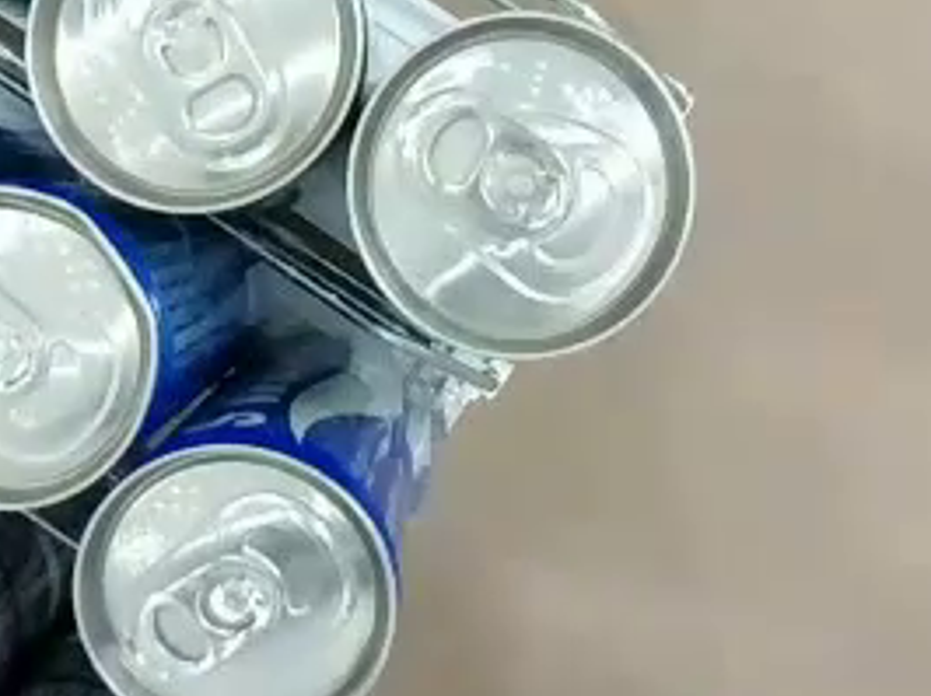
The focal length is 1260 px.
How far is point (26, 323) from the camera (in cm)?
19.3
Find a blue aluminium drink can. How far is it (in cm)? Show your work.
Position in the image: (236, 561)
Edges: (103, 506), (397, 573)
Apparent size = sqrt((397 - 103)^2 + (573 - 506)^2) = 302 px
True size ≈ 4.7 cm
Distance from the camera = focal length * true size / apparent size = 1260 * 4.7 / 302 = 19.6 cm
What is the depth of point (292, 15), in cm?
18.4
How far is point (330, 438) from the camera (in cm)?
21.5
